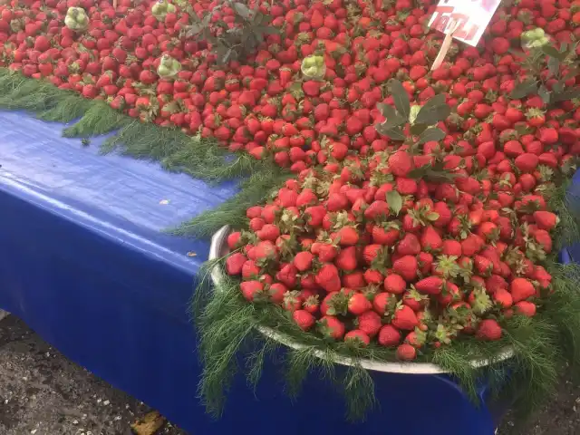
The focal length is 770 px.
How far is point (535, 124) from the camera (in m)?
1.370
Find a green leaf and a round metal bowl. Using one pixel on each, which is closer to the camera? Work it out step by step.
Green leaf: pixel (401, 98), depth ≈ 117.7 cm
Round metal bowl: pixel (351, 362), depth ≈ 104.6 cm
Comparison: 104.6 < 117.7
Closer: round metal bowl
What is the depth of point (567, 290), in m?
1.153
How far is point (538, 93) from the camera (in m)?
1.402
